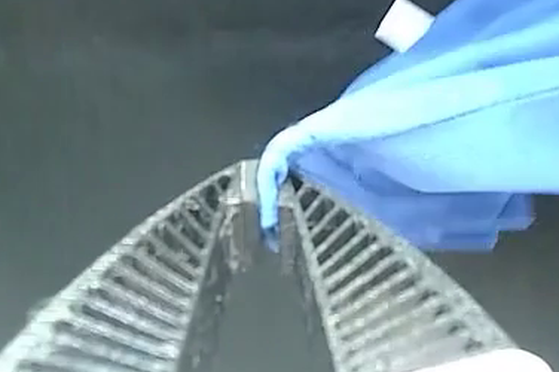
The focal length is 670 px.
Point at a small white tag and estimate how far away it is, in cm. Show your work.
Pixel: (402, 21)
Endpoints: (390, 46), (417, 5)
Apparent size = sqrt((417 - 390)**2 + (46 - 5)**2) = 49 px
True size ~ 2.1 cm
Depth = focal length * true size / apparent size = 670 * 2.1 / 49 = 28.7 cm
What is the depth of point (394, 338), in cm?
9.1
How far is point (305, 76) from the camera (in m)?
0.303
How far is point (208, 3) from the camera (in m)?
0.312
